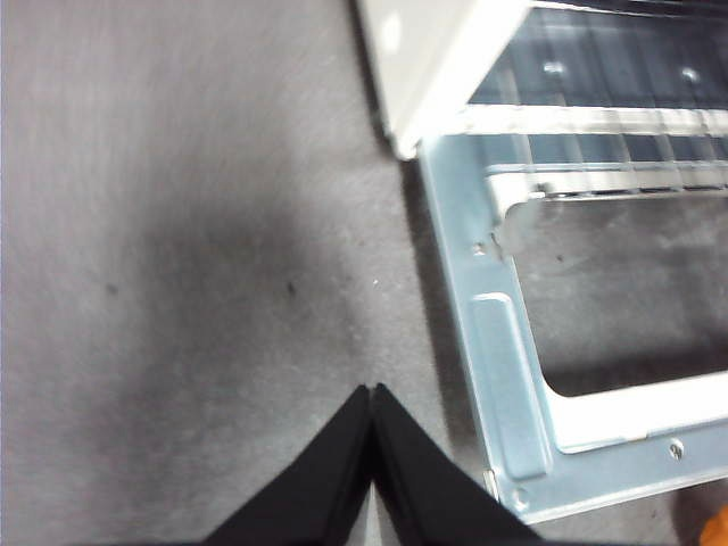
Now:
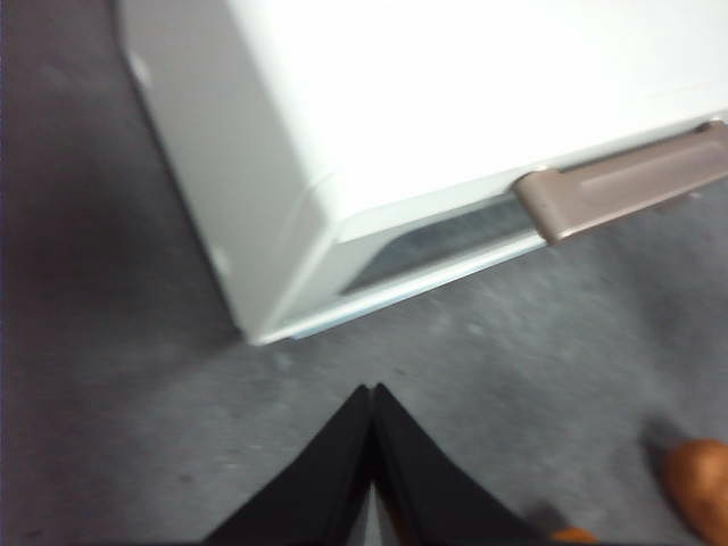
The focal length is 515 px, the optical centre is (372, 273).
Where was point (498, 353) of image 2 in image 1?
[687, 278]
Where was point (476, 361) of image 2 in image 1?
[657, 278]
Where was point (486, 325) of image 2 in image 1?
[676, 243]
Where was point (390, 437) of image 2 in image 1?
on the gripper
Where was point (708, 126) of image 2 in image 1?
out of view
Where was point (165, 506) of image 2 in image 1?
[268, 310]
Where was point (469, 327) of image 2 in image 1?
[654, 238]
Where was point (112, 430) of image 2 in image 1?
[229, 213]
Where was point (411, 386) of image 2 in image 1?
[573, 279]
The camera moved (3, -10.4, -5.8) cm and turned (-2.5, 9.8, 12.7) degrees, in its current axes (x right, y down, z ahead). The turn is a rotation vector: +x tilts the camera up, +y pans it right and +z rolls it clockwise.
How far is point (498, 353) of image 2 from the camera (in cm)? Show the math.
Same point in image 1: (687, 278)
Lens distortion: small
Corrected for the turn = (687, 278) rotated by (2.5, -9.8, -12.7) degrees = (570, 201)
Disparity in y = 201 - 353 = -152 px
Pixels from centre = 201 - 273 = -72 px
Depth = (focal length * move down - pixels from centre * move ahead) / disparity = (515 * (-10.4) - (-72) * (-5.8)) / (-152) = (-5356 - 417.6) / (-152) = -5773.6 / (-152) = 38.0 cm
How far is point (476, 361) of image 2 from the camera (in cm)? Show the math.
Same point in image 1: (657, 278)
Lens distortion: small
Corrected for the turn = (657, 278) rotated by (2.5, -9.8, -12.7) degrees = (545, 207)
Disparity in y = 207 - 361 = -154 px
Pixels from centre = 207 - 273 = -66 px
Depth = (focal length * move down - pixels from centre * move ahead) / disparity = (515 * (-10.4) - (-66) * (-5.8)) / (-154) = (-5356 - 382.8) / (-154) = -5738.8 / (-154) = 37.3 cm
